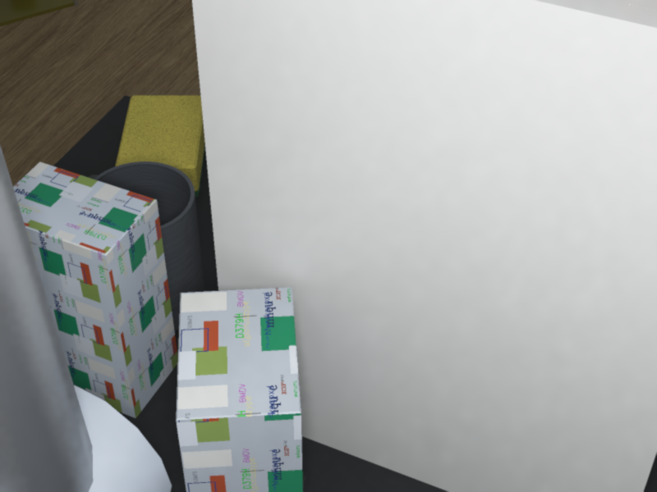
From the camera's viewpoint, the farther of the spot at pixel [186, 211] and the sponge at [165, 134] is the sponge at [165, 134].
From the lens, the box at [103, 282] is about 72.6cm away.
The spot at pixel [540, 379] lies at roughly 66.1cm from the camera.
The distance between the lens and the spot at pixel [221, 483] is 66.7cm.
As far as I can tell, the spot at pixel [422, 291] is 65.7cm from the camera.
